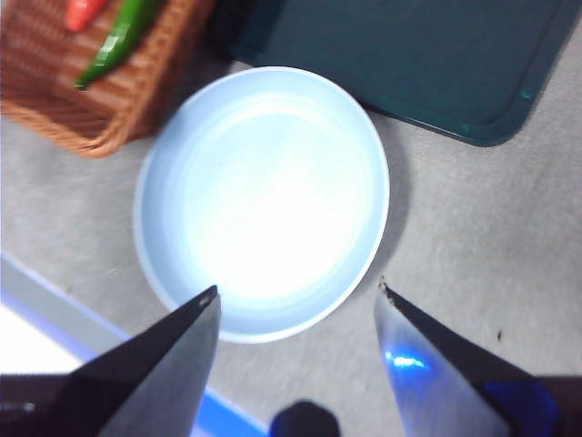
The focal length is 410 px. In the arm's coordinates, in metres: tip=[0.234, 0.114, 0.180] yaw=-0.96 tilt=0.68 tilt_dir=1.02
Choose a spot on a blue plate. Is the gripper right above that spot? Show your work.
Blue plate: at (265, 199)
Where the gripper would land: (373, 318)
Gap right in the image ≈ -0.080 m
Gap up in the image ≈ 0.089 m
Image right, in the arm's axes = (cos(yaw), sin(yaw)) = (cos(-0.96), sin(-0.96)) = (0.574, -0.819)
Image up, in the arm's axes = (-sin(yaw), cos(yaw)) = (0.819, 0.574)
Move = gap right * image right + gap up * image up = -0.080 * (0.574, -0.819) + 0.089 * (0.819, 0.574) = (0.027, 0.117) m
Goal = tip + move = (0.234, 0.114) + (0.027, 0.117) = (0.261, 0.231) m
Distance to move = sqrt(0.027^2 + 0.117^2) = 0.120 m
Lined up (within 0.02 m)? 0.120 >= 0.02, so no
